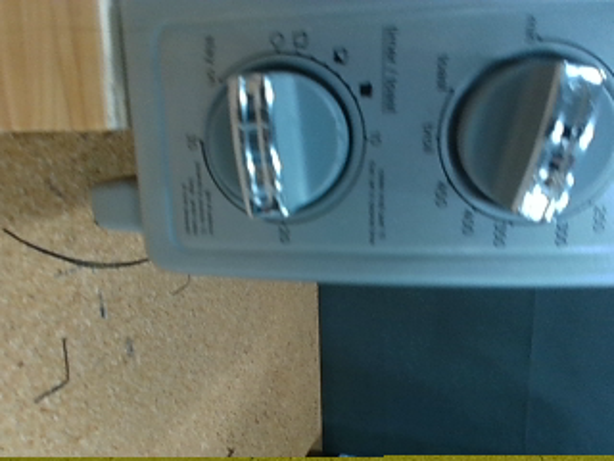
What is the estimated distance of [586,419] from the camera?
51.1 cm

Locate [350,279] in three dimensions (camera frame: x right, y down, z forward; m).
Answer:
(0.009, 0.014, 0.155)

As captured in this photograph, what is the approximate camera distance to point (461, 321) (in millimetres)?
523

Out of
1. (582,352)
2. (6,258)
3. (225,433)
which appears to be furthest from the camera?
(582,352)

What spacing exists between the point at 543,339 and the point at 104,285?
14.87 inches

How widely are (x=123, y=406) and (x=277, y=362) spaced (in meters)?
0.199

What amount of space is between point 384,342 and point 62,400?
1.175 ft

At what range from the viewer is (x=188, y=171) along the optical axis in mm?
158

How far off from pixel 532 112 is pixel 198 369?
0.907ft

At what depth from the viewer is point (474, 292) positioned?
1.677 ft

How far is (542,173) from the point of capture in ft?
0.395

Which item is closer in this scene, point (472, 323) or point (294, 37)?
point (294, 37)

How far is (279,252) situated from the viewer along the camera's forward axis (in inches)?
6.18

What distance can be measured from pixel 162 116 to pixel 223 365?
10.08 inches

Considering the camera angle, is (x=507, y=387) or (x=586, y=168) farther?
(x=507, y=387)

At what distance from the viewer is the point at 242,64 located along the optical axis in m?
0.149

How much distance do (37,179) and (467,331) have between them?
1.309 feet

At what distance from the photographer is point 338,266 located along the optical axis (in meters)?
0.154

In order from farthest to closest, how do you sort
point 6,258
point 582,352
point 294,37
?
point 582,352
point 6,258
point 294,37

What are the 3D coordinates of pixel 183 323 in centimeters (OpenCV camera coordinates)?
(-7.5, 5.4, 33.2)

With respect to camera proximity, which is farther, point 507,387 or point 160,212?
point 507,387

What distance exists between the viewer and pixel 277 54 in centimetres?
14.6

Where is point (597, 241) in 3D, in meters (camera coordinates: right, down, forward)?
(0.068, 0.003, 0.143)
